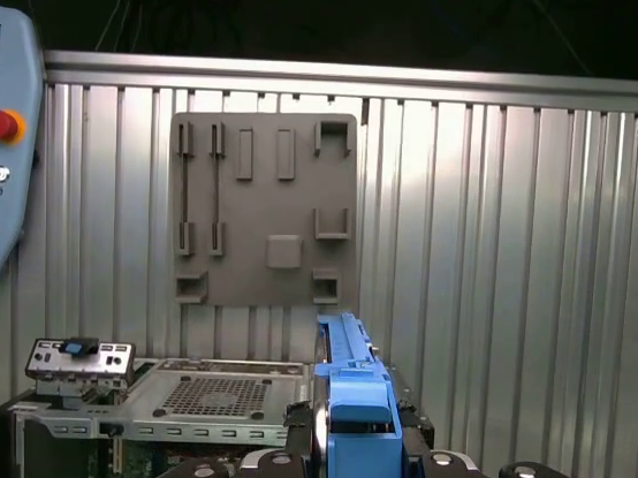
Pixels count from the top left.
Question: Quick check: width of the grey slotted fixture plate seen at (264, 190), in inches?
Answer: 8.0 in

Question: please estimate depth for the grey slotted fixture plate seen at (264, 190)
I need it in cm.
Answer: 51.4 cm

